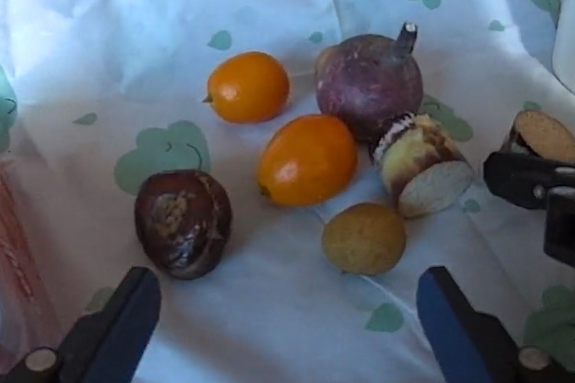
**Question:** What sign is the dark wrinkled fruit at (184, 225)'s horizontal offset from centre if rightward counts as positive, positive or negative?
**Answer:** Negative.

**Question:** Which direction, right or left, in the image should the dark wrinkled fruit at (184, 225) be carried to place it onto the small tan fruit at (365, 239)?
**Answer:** Right.

